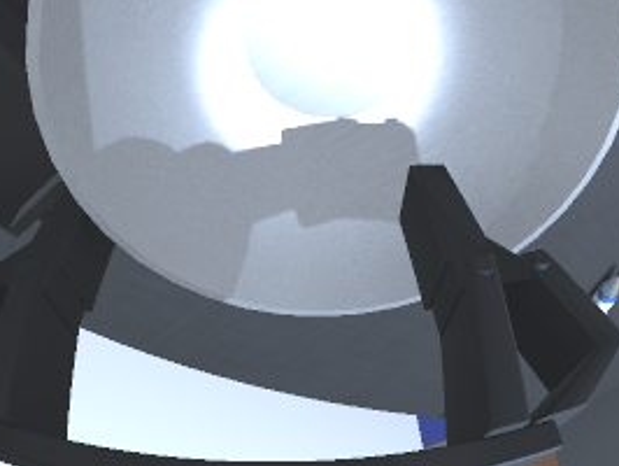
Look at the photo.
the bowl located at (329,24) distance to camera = 10.5cm
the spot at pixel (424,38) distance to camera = 10.9cm
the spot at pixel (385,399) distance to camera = 33.4cm
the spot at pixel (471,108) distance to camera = 11.8cm
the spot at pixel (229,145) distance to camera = 12.4cm
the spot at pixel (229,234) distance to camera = 12.4cm
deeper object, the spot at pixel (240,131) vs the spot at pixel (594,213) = the spot at pixel (594,213)
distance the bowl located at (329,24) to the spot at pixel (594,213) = 17.4cm
